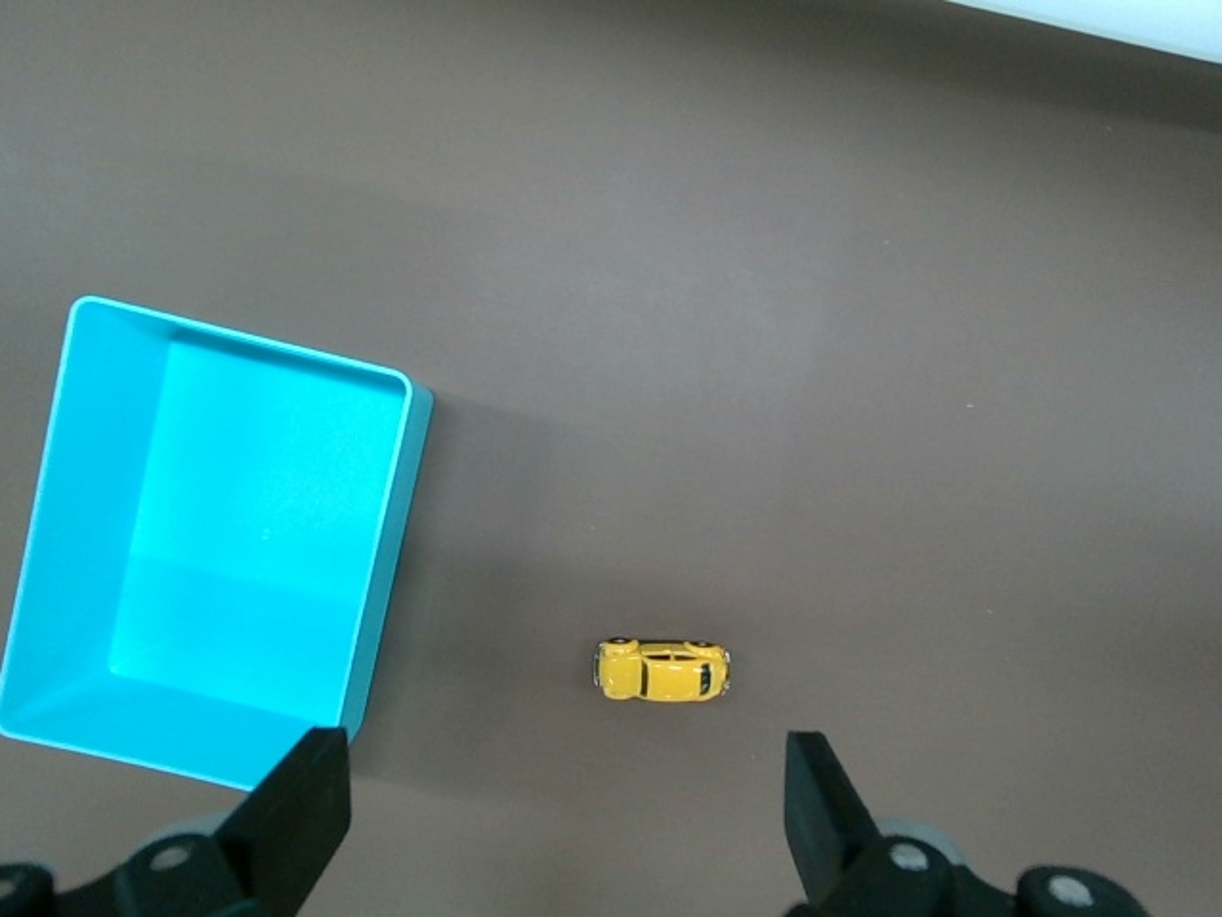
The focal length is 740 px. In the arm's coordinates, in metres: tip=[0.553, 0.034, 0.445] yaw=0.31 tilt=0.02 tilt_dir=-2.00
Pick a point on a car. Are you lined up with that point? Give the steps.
Car: pixel (661, 669)
Where the gripper would land: (611, 488)
Gap right in the picture ≈ 0.038 m
Gap up in the picture ≈ -0.136 m
Picture right, in the arm's axes = (cos(yaw), sin(yaw)) = (cos(0.31), sin(0.31)) = (0.952, 0.305)
Picture up, in the arm's axes = (-sin(yaw), cos(yaw)) = (-0.305, 0.952)
Move = gap right · picture right + gap up · picture up = 0.038 · (0.952, 0.305) + (-0.136) · (-0.305, 0.952) = (0.078, -0.118) m
Target = tip + move = (0.553, 0.034) + (0.078, -0.118) = (0.631, -0.084) m
Length of the move = √(0.078² + (-0.118)²) = 0.141 m
Lined up (within 0.02 m)? 0.141 ≥ 0.02, so no
